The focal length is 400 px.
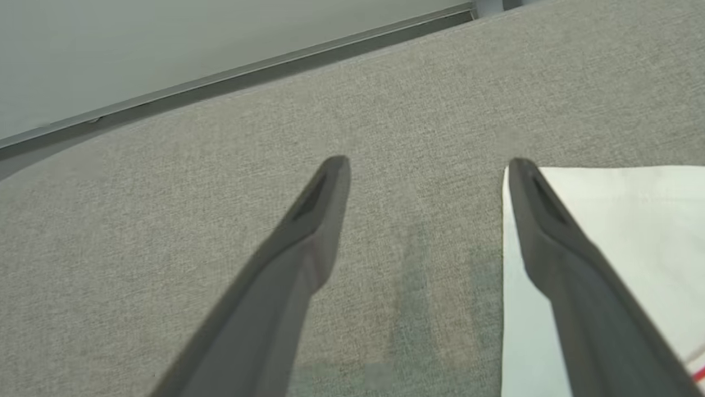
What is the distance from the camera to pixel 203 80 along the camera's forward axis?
62.7 cm

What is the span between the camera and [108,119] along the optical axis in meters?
0.671

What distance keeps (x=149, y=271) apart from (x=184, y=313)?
3.5cm

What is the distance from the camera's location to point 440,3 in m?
0.540

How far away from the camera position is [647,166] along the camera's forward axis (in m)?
0.179

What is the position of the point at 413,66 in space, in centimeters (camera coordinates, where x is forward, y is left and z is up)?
(24.5, -3.9, 8.4)

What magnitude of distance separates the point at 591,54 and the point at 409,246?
16.0 centimetres

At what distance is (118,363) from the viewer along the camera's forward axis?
0.761ft

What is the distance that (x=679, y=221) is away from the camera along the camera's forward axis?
0.166 m

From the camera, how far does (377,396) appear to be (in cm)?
19.2

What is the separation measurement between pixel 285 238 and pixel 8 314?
263mm

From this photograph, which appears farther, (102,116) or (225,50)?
(102,116)

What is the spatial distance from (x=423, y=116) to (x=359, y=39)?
41.0 cm

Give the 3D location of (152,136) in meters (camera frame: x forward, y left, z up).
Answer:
(0.280, 0.130, 0.042)

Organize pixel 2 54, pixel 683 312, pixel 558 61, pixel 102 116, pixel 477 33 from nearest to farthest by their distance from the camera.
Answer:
pixel 683 312
pixel 558 61
pixel 477 33
pixel 2 54
pixel 102 116

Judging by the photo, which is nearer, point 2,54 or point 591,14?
point 591,14

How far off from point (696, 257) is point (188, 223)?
0.262 metres

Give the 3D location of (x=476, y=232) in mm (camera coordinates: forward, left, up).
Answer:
(198, -63, -17)

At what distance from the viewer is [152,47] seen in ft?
1.796

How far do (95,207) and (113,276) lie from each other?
4.9cm

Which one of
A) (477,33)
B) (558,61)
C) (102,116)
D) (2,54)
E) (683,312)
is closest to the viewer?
(683,312)

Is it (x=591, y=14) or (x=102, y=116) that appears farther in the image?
(x=102, y=116)

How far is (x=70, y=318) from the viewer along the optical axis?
0.248m
